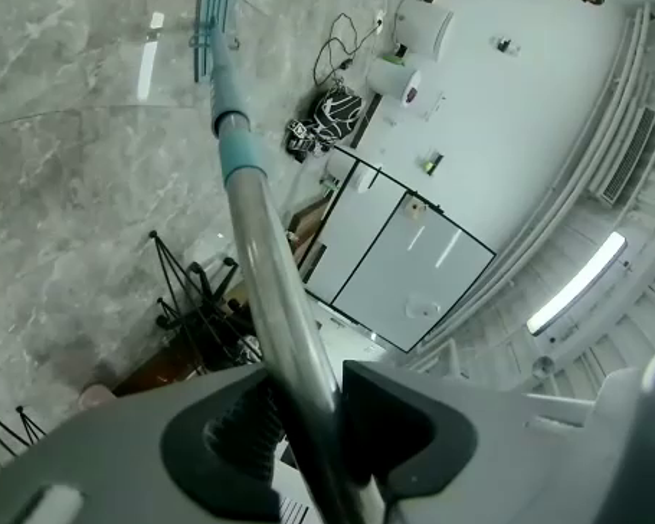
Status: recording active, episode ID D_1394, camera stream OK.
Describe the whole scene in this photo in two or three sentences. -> The view is tilted and looks along a shiny tube with a blue-green section, running from the dark-padded jaws at the bottom towards a grey marbled floor. Beyond it are a white wall with a black-framed glass panel, some thin black metal legs and a dark bundle with a cable on the floor. On the right, a bright light is mounted on a pale ceiling.
Between the metal pole located at column 272, row 311 and the spot at column 409, row 232, which is further from where the shot was taken? -> the spot at column 409, row 232
What distance separates the spot at column 458, row 228 from the camera? -> ~1.52m
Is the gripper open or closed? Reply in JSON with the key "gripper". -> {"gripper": "closed around a pole"}
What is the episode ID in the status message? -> The episode ID is D_1394.
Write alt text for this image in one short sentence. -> A gripper holds a long metal tube in a room with a marbled floor and a glass panel, seen at a tilt.
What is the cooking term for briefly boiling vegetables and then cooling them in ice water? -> Blanching
